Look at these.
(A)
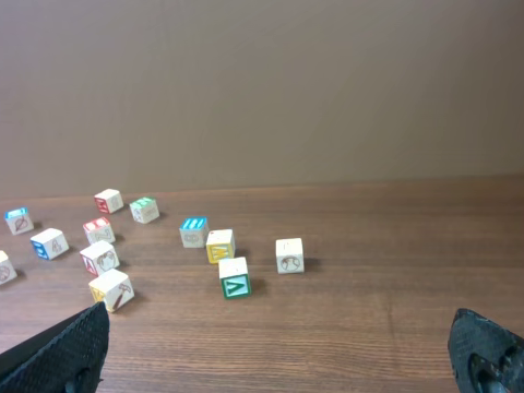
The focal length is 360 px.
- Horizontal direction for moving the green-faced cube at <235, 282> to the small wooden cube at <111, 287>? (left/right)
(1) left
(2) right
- 1
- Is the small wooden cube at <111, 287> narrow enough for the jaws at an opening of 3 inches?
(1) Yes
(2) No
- 1
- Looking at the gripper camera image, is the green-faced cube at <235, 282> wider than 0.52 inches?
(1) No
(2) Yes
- 2
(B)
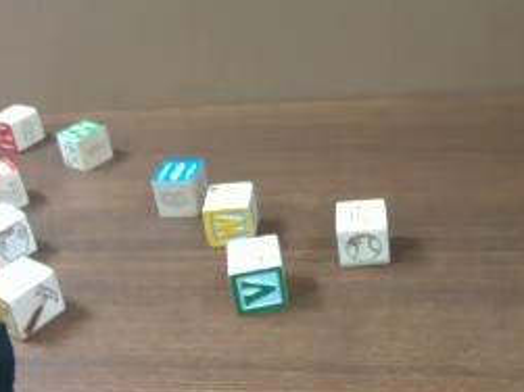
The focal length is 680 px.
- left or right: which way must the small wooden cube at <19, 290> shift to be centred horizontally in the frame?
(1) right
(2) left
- 1
